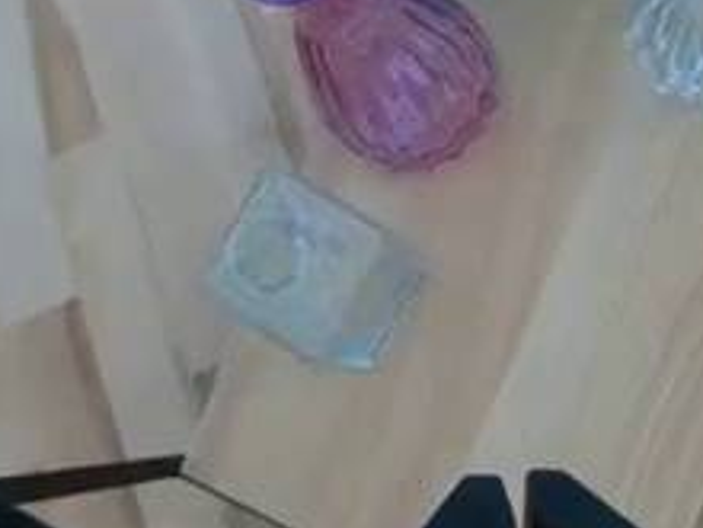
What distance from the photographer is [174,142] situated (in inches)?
19.89

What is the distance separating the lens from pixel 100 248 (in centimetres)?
51.1

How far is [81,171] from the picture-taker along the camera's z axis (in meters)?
0.519

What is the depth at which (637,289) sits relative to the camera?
38.8 cm

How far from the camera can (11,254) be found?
0.526 metres

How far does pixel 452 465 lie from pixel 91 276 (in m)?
0.210

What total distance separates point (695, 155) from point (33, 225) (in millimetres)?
317

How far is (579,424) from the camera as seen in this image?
0.388 m

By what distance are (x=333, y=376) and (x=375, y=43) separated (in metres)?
0.142

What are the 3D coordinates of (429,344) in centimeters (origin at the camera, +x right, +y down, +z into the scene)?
(3.2, 3.2, 41.0)

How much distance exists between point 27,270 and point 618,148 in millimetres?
294

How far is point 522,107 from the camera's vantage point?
41.0 cm

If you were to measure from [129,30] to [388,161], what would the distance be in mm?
186

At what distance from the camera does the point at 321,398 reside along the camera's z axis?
1.380ft

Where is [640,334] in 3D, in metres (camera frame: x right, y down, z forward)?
(0.110, 0.027, 0.385)

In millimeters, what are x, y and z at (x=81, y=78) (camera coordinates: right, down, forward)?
(-131, -90, 525)

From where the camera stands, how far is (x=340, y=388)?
0.419m

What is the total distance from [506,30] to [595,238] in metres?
0.090
